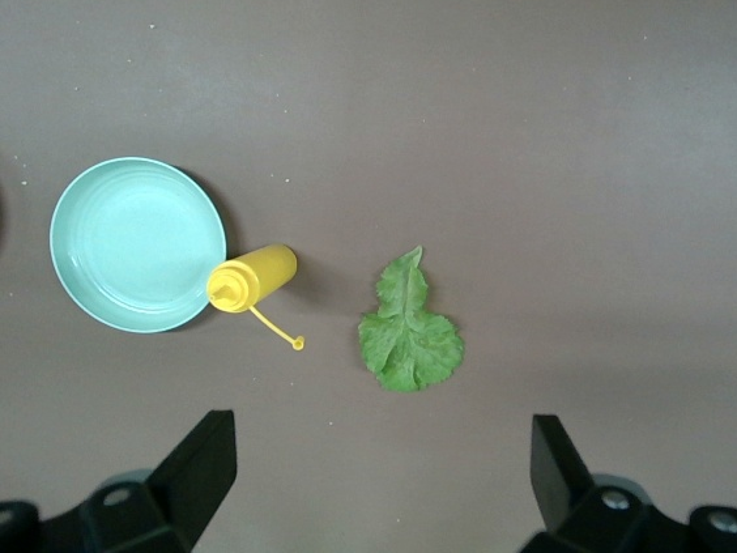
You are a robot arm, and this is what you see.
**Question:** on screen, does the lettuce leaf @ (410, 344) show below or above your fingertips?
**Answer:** above

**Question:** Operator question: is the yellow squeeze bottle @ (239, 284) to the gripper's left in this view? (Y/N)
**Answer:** Y

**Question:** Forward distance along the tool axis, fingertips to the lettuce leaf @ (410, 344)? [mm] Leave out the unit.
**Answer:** 416

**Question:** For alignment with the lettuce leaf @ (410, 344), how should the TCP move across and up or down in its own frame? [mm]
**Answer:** 2 right and 109 down

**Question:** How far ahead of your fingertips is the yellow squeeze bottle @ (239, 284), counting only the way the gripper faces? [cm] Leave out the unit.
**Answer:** 27.7

